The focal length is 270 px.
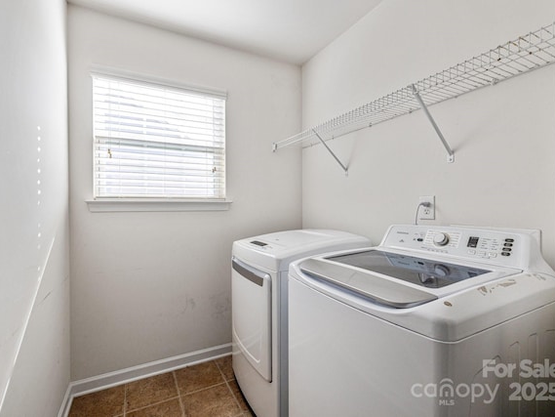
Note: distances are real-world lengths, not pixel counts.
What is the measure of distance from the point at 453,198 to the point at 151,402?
2110 mm

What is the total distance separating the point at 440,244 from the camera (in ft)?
3.95

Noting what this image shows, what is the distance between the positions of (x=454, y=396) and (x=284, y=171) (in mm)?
2021

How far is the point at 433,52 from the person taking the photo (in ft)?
4.67

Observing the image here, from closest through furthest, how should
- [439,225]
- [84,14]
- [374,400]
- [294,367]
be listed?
[374,400], [294,367], [439,225], [84,14]

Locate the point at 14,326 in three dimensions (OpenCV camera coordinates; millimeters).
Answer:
(-901, 403, 891)

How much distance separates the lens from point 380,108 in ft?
5.25

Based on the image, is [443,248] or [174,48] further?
[174,48]

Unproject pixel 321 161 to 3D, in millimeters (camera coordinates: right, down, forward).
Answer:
(370, -400, 2289)

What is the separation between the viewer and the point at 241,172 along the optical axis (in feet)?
7.36

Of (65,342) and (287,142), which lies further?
(287,142)

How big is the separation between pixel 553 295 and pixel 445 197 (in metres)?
0.64

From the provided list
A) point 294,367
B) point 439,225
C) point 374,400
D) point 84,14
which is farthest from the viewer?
point 84,14

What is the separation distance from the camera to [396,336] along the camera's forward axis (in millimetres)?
683

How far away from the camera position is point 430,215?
4.70 feet

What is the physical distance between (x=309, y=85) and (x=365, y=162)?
104 cm

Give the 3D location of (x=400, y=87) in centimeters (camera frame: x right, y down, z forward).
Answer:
(72, -71, 160)

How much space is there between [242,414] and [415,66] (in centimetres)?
223

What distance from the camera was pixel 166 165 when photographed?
1993 mm

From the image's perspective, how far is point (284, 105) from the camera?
245cm

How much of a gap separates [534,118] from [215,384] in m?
2.25

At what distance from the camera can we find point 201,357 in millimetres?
2081

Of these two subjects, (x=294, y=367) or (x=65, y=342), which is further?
(x=65, y=342)
